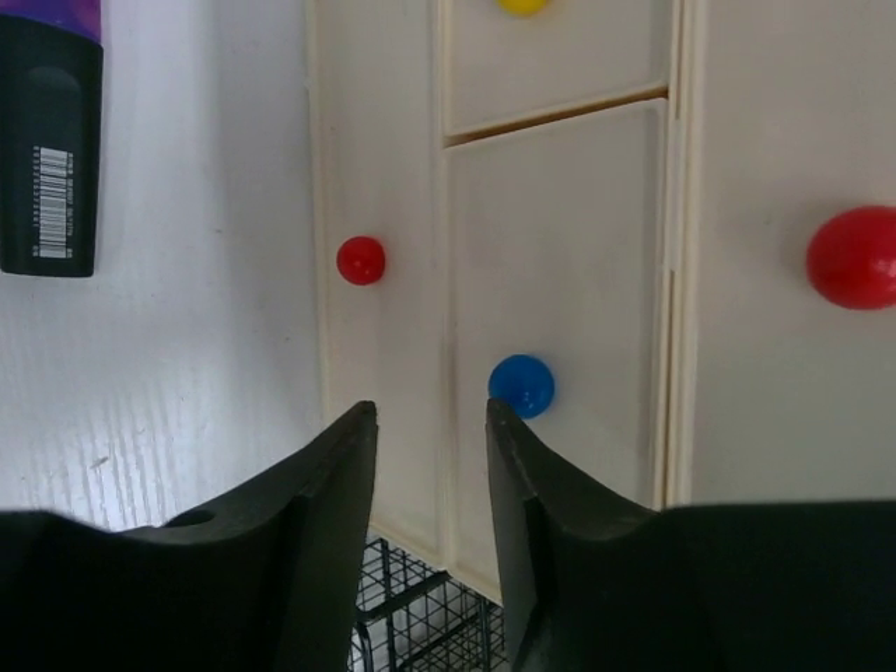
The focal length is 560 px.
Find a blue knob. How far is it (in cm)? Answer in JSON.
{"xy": [521, 381], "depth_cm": 15.8}
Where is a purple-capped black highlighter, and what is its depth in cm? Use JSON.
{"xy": [51, 49], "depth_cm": 16.0}
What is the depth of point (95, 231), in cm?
17.9
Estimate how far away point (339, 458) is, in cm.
10.3
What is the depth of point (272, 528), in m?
0.068
